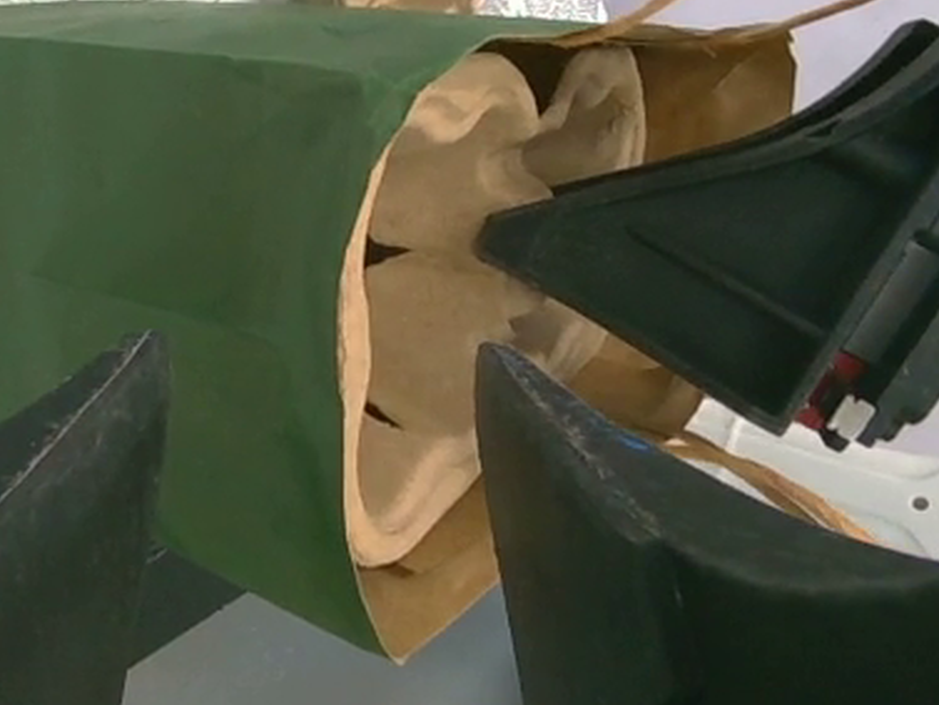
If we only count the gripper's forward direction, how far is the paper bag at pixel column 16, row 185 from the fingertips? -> 67 millimetres
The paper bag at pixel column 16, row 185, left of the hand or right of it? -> Left
